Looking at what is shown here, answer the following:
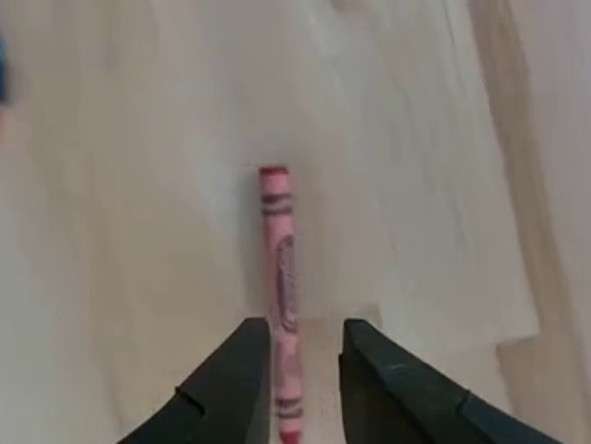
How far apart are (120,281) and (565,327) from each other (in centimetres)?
13.4

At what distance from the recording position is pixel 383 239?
0.559ft

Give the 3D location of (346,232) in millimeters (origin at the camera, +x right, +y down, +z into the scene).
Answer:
(15, 3, 171)

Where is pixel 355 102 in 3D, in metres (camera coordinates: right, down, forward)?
(0.017, -0.034, 0.169)

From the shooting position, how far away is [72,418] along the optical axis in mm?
178

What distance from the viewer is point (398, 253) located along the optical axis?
0.559ft

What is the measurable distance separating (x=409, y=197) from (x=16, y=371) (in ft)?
0.45

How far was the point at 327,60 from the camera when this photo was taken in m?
0.17

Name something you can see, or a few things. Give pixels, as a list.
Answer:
- red crayon (279, 309)

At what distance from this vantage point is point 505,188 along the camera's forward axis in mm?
168

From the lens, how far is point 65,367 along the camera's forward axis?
6.99 inches

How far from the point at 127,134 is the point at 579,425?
16.1 centimetres

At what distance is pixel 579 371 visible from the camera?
0.557ft

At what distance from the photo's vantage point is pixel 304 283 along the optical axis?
17.2 centimetres

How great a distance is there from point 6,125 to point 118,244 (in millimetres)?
51
